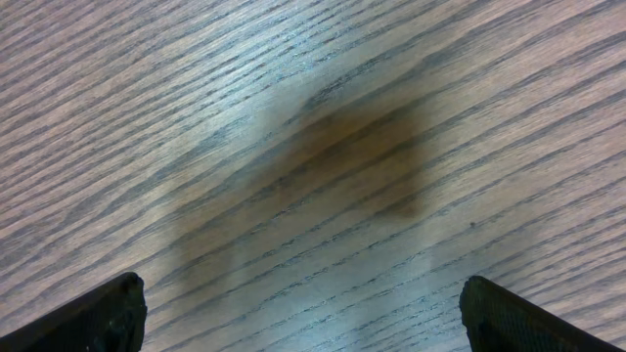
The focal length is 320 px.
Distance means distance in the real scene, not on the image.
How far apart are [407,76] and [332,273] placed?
0.265 ft

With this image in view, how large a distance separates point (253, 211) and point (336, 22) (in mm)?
76

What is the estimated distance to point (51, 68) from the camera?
0.381 feet

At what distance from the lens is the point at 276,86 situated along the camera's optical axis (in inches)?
4.52

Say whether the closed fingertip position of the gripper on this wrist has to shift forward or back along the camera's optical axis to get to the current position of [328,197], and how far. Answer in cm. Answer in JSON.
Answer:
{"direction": "forward", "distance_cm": 2.8}

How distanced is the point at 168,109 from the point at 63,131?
0.043 meters

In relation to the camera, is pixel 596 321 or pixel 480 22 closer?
pixel 480 22

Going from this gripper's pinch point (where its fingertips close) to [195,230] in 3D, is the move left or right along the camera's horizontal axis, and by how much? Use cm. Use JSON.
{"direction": "left", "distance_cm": 4.6}

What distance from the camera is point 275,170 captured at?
121mm

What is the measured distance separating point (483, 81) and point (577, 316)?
0.342 ft

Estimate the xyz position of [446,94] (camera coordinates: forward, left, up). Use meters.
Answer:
(0.113, -0.049, 0.029)

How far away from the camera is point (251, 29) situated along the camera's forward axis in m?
0.111

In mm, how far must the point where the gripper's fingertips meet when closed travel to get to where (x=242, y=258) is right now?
44

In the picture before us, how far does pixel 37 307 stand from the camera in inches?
5.38

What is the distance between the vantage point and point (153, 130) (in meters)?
0.120

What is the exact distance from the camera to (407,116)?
0.378ft

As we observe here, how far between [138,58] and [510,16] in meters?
0.132

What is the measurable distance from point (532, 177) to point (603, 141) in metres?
0.027

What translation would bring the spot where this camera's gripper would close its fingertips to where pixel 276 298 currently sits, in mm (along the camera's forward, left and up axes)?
(37, 14, -17)

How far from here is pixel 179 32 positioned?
0.368 ft

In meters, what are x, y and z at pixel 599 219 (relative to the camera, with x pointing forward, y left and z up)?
(0.120, -0.111, -0.017)

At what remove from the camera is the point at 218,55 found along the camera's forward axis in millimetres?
113

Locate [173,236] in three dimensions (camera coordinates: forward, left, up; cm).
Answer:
(12.8, 5.5, -2.5)
